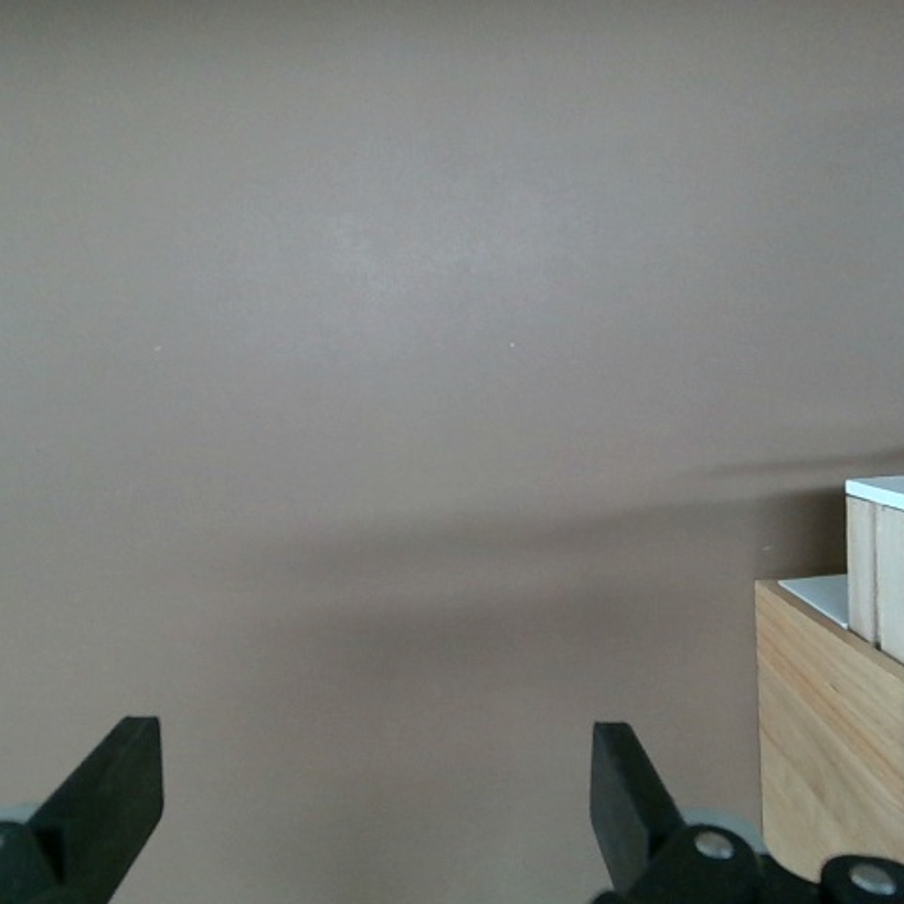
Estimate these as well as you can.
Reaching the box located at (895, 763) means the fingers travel 274 mm right, 129 mm down and 232 mm forward.
